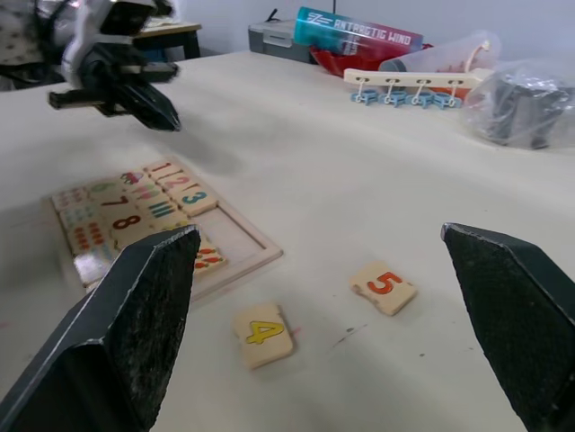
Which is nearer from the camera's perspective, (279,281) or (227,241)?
(279,281)

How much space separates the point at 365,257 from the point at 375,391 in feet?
0.307

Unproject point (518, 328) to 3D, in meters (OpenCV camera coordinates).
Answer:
(0.047, 0.023, 0.070)

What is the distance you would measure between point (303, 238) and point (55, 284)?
0.171 meters

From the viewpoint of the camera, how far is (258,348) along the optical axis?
0.183 meters

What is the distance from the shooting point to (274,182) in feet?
1.073

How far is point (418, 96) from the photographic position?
18.93 inches

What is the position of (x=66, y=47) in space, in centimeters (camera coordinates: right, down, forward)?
(-21.1, -16.0, 33.0)

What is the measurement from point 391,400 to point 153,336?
0.436 feet

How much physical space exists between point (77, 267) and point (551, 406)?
26.0 cm

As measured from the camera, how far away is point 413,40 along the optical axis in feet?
1.932

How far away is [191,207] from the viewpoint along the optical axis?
0.293 meters

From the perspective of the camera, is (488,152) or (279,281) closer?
(279,281)

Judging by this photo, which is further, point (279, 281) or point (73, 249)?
point (73, 249)

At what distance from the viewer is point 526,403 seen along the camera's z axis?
0.069m

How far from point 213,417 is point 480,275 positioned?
5.25 inches

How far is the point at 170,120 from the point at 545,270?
29.4 centimetres

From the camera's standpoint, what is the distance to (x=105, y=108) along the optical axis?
32.5cm

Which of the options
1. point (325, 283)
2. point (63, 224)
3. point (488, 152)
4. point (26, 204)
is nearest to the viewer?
point (325, 283)

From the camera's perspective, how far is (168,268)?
7.9 centimetres

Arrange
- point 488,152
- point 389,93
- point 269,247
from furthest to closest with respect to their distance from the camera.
1. point 389,93
2. point 488,152
3. point 269,247

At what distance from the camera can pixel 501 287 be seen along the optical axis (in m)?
0.075

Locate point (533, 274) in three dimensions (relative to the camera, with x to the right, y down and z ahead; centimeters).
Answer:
(4.8, 1.2, 6.7)
